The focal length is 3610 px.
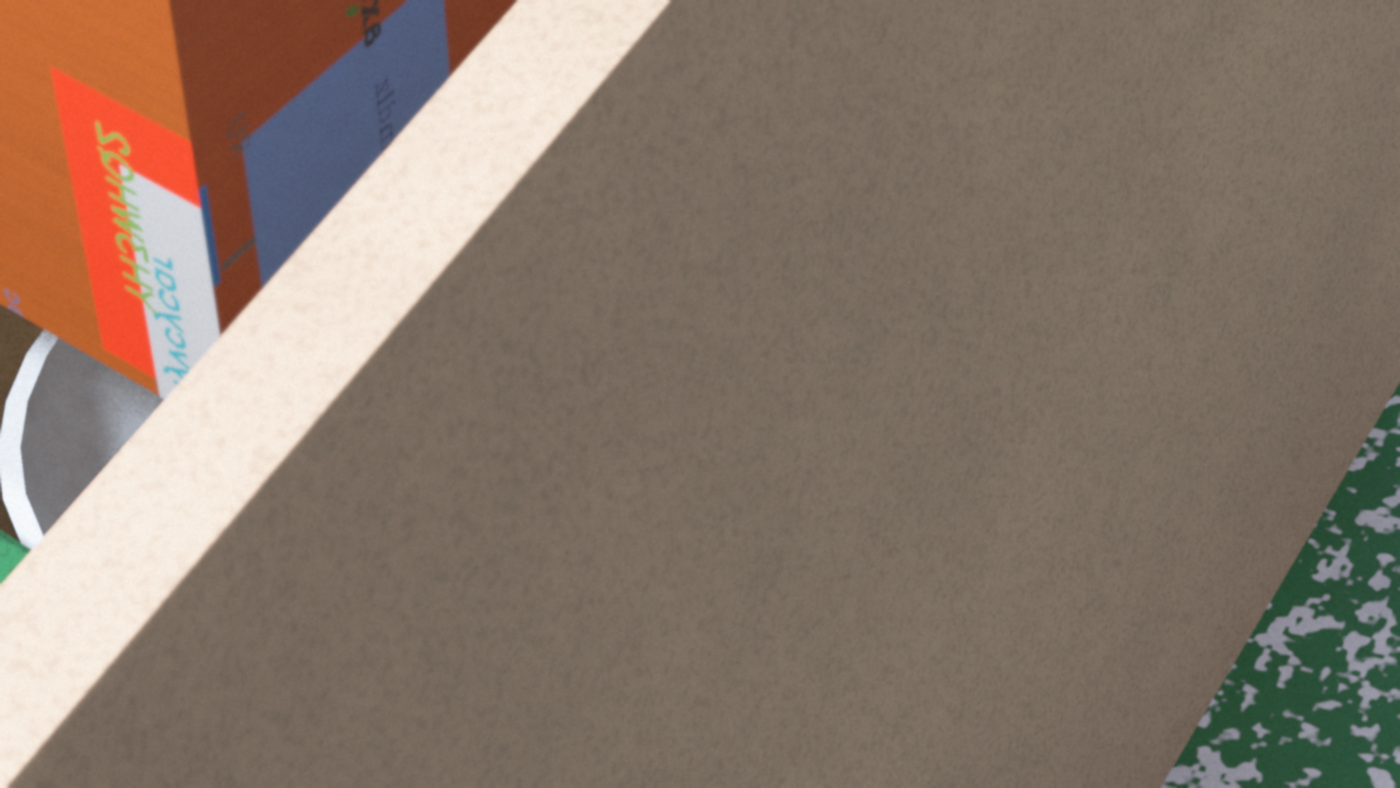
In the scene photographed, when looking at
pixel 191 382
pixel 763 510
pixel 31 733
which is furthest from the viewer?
pixel 763 510

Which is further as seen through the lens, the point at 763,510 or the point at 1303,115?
the point at 1303,115

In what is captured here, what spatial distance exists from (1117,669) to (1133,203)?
0.259ft

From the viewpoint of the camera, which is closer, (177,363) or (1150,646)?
(177,363)

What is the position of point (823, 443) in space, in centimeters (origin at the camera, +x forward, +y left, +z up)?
(40.1, -1.4, -0.5)

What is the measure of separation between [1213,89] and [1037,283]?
0.172 ft

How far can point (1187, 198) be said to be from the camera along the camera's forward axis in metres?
0.483

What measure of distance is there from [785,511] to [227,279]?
0.066 metres

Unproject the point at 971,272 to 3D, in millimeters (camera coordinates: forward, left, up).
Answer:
(424, -32, 14)

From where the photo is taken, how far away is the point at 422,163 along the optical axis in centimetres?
32.9

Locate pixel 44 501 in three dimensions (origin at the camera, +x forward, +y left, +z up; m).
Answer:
(0.502, 0.091, -0.015)

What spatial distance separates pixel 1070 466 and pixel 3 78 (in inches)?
6.18

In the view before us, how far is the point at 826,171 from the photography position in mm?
382

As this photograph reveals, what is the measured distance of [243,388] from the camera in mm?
311

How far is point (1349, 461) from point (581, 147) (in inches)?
11.00

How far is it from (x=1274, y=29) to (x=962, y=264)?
0.094m

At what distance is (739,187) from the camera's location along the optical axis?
36.5cm

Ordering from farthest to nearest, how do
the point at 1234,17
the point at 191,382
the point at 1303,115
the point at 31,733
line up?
the point at 1303,115
the point at 1234,17
the point at 191,382
the point at 31,733

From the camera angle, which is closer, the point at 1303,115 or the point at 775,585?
the point at 775,585

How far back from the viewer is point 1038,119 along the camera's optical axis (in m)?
0.429

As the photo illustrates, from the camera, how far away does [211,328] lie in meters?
0.390

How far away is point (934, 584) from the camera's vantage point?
0.442 meters

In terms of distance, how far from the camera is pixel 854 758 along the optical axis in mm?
434
